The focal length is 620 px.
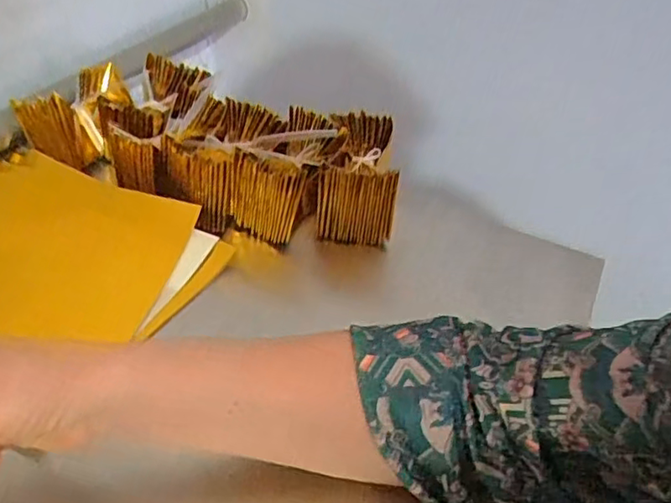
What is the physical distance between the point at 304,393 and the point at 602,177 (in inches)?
27.05

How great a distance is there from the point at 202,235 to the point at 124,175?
0.305ft

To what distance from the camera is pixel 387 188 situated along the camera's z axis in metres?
0.514

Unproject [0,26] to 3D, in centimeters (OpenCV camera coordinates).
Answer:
(-32.3, -21.7, 59.3)

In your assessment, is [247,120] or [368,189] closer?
[368,189]

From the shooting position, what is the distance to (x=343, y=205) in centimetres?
52.4

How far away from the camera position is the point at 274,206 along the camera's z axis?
1.742ft

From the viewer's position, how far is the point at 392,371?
0.342 m

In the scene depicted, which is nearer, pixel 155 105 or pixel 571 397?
pixel 571 397

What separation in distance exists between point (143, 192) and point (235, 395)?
27.4 cm

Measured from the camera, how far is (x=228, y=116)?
1.883ft

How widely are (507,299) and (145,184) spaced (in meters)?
0.358

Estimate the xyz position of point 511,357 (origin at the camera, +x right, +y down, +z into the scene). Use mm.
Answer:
(96, 58, 340)

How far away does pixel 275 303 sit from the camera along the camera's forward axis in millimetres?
567

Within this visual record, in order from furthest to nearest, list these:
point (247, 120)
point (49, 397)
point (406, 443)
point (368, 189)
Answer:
point (247, 120) → point (368, 189) → point (406, 443) → point (49, 397)

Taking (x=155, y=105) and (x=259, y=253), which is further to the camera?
(x=155, y=105)

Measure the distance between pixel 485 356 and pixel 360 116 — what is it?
0.285 m

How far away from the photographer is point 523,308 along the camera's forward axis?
609 millimetres

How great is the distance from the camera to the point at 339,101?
0.879 m

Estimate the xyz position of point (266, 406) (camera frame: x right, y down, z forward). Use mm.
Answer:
(-38, 84, 336)

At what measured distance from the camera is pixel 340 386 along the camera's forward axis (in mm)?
351

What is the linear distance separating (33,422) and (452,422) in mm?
211

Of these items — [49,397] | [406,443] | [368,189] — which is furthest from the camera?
[368,189]
